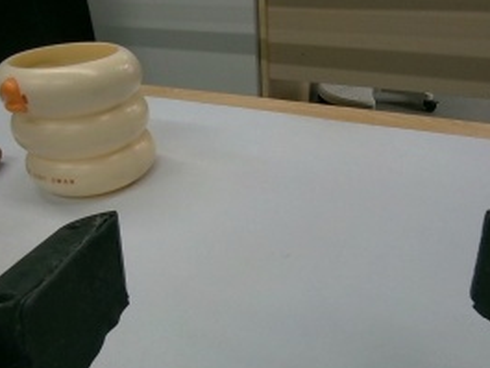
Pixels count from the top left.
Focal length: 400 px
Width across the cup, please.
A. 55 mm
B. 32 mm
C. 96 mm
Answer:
C
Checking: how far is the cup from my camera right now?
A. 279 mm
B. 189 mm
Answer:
A
